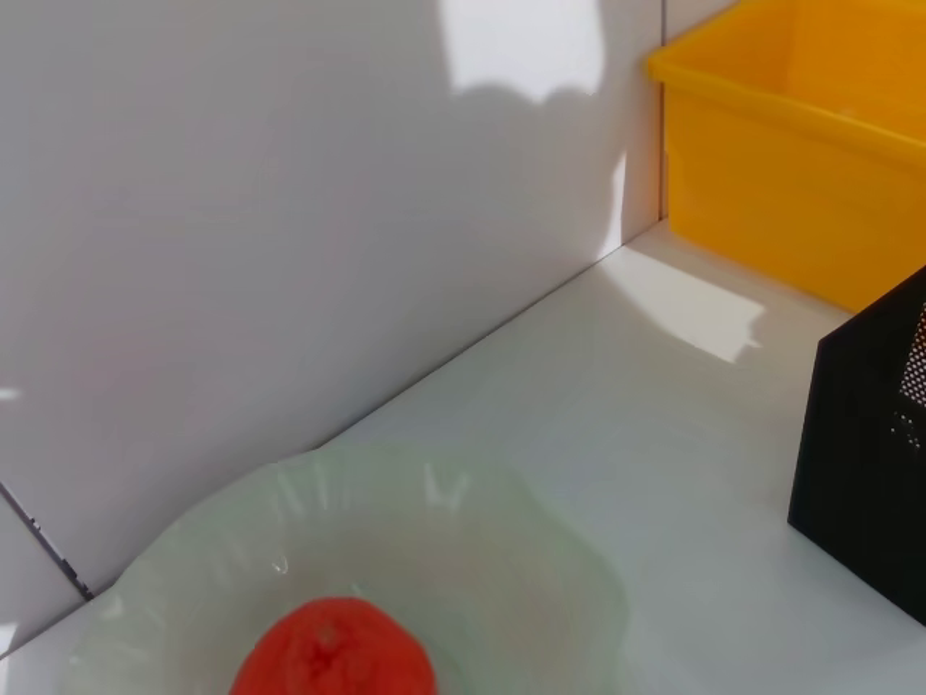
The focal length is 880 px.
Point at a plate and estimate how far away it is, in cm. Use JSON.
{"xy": [492, 523], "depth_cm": 39.6}
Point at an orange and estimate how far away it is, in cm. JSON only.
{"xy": [334, 656], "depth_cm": 30.6}
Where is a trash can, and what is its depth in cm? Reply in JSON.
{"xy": [810, 145], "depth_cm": 43.3}
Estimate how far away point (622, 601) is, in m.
0.373
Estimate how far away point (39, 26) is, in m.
0.293
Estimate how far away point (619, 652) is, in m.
0.363
